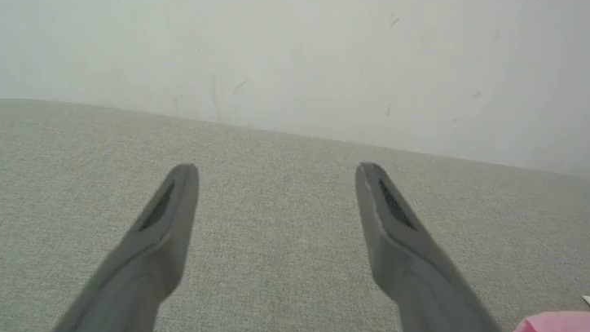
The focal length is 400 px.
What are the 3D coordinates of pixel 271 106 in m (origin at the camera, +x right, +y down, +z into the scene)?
(-0.036, -0.089, 0.604)

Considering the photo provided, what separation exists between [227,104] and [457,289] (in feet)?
1.83

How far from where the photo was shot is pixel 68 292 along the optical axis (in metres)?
0.23

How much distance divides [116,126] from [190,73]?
7.72 inches

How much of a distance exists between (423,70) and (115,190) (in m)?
0.44

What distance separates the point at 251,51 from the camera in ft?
1.82

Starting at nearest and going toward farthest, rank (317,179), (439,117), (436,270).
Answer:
1. (436,270)
2. (317,179)
3. (439,117)

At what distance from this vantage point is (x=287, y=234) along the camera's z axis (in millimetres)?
298

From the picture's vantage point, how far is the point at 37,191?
303 millimetres

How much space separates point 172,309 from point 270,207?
0.367ft

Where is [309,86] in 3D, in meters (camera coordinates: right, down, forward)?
(0.020, -0.115, 0.587)

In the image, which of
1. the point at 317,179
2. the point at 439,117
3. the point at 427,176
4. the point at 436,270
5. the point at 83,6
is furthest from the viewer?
the point at 439,117

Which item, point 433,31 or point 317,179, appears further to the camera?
point 433,31

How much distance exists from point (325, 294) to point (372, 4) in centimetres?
40.3

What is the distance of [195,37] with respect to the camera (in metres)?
0.55

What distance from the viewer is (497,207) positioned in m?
0.38

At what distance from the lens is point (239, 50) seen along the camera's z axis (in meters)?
0.56

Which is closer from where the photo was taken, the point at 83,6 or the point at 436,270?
the point at 436,270

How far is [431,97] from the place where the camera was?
1.960 ft

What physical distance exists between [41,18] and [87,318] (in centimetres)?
60.0

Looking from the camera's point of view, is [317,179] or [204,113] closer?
[317,179]

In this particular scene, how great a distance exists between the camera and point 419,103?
0.60 meters

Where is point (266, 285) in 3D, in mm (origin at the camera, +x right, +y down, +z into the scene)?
(-18, 72, 256)
